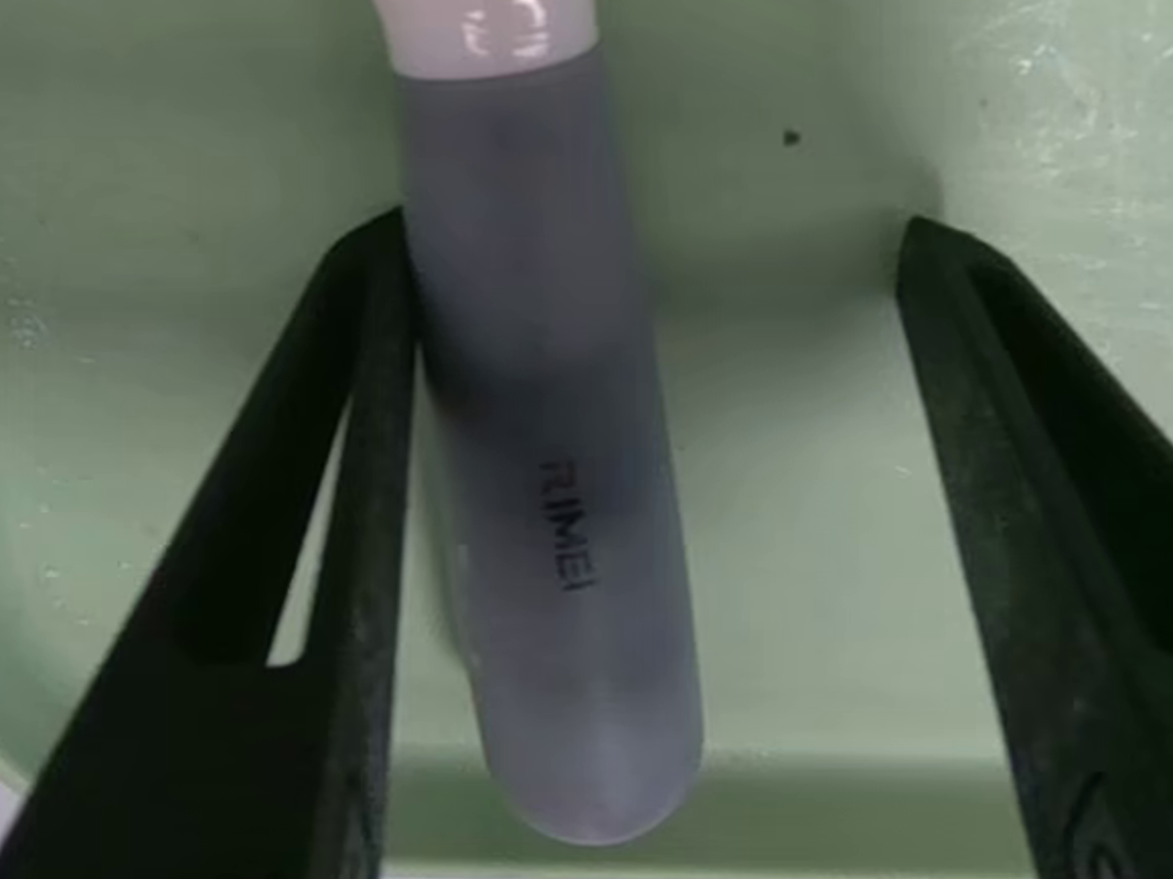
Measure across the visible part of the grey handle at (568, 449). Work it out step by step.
Physical size ≈ 2.2 cm
Endpoints: (446, 466), (666, 437)
Apparent size = sqrt((666 - 446)^2 + (466 - 437)^2) = 222 px
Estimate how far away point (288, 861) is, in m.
0.073
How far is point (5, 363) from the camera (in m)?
0.128
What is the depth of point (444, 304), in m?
0.114
